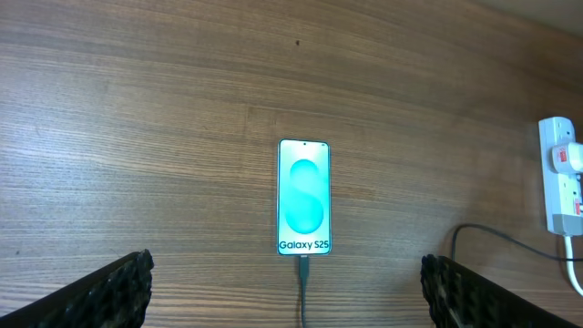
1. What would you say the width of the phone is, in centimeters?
about 7.0 centimetres
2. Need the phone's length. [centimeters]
about 14.4 centimetres
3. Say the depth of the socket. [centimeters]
about 51.7 centimetres
